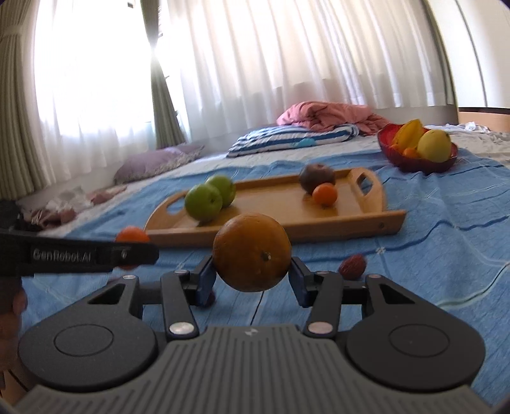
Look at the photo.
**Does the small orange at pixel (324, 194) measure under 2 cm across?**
Nope.

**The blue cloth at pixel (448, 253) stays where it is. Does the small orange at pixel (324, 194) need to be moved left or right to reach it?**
right

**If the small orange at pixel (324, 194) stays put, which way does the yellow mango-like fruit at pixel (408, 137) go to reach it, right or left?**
left

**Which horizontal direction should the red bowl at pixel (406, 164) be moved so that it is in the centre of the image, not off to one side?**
left

